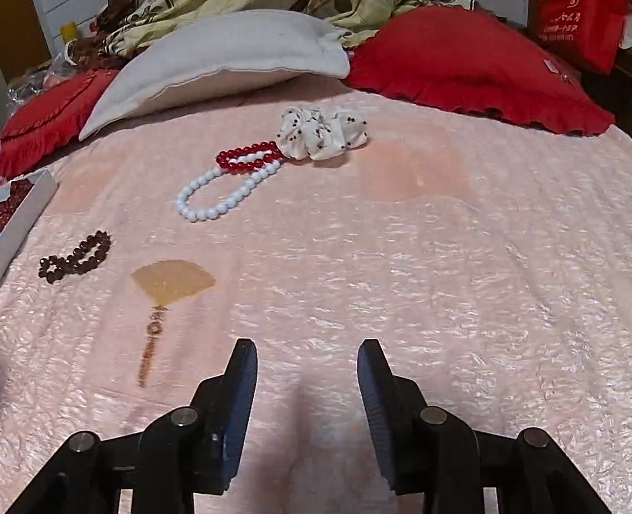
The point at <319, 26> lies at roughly 522 mm from the camera.
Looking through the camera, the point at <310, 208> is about 281 mm away.
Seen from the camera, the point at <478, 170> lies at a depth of 296 mm.
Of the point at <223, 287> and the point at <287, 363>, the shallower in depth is the point at <287, 363>.
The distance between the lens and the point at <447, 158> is 312 mm.
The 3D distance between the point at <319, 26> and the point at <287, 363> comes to 574 mm.
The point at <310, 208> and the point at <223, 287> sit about 96 mm from each other.
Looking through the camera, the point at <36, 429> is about 161 mm away.
